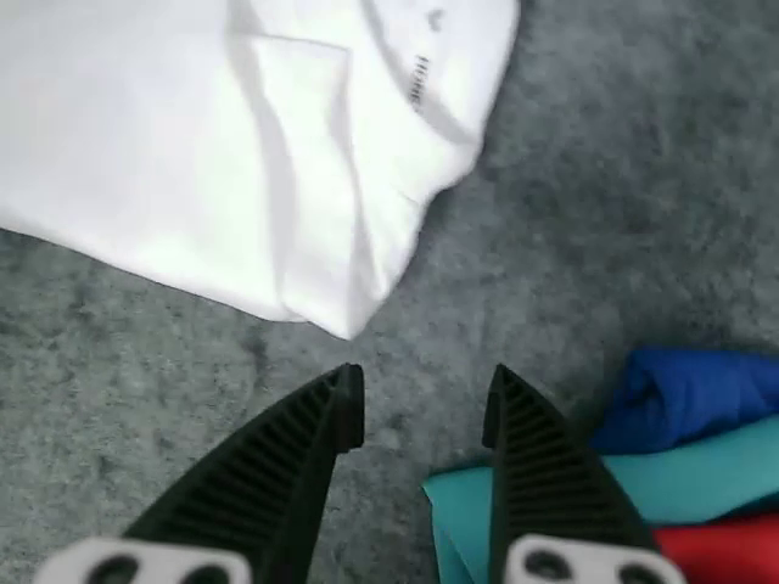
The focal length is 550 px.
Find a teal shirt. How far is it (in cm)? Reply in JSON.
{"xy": [682, 479], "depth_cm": 17.3}
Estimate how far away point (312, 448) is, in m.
0.101
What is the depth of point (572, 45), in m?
0.174
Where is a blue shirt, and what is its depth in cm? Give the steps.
Position in the image: (694, 394)
Endpoints: (684, 351), (684, 443)
Size in the image = 443 - 351 = 92 px
Actual size ≈ 3.0 cm
Distance from the camera = focal length * actual size / size in the image = 550 * 3.0 / 92 = 17.9 cm
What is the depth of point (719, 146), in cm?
18.6
